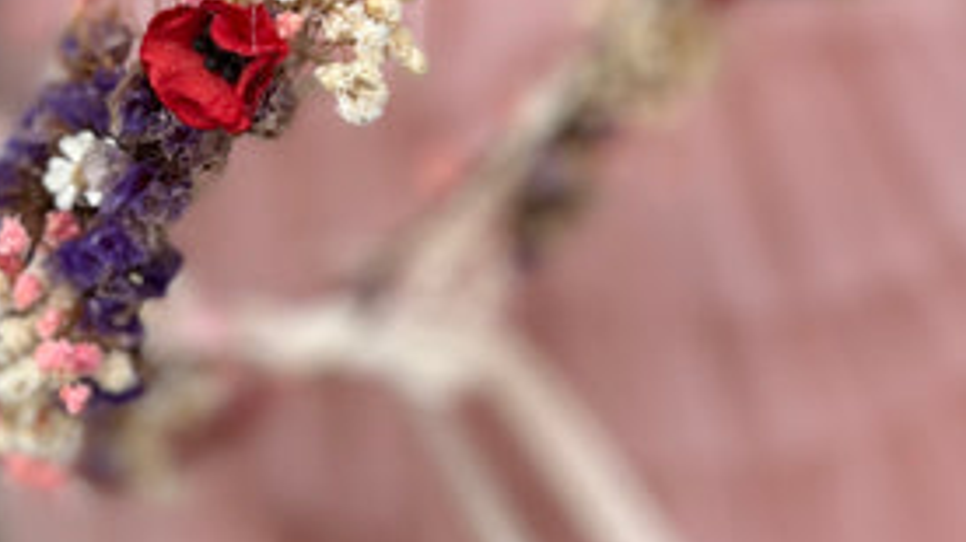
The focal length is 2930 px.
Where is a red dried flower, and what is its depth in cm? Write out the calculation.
Pixel: (215, 61)
Endpoints: (145, 64), (285, 57)
Size in the image = sqrt((285 - 145)^2 + (64 - 57)^2) = 140 px
True size ≈ 2.1 cm
Distance = focal length * true size / size in the image = 2930 * 2.1 / 140 = 44.0 cm
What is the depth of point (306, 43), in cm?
45.0
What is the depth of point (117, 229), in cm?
46.1
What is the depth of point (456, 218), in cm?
65.5
